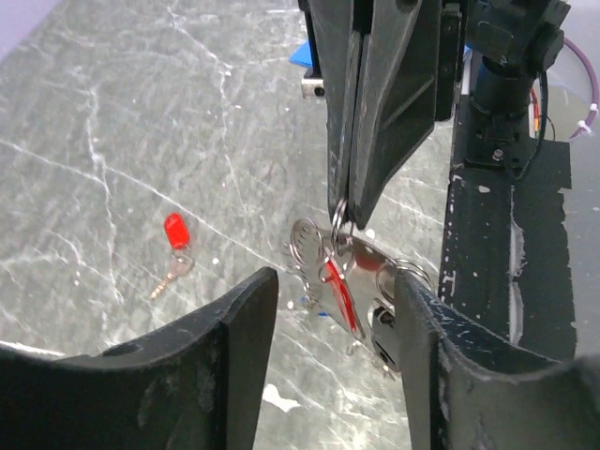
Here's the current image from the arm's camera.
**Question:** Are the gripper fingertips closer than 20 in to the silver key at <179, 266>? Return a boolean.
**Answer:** true

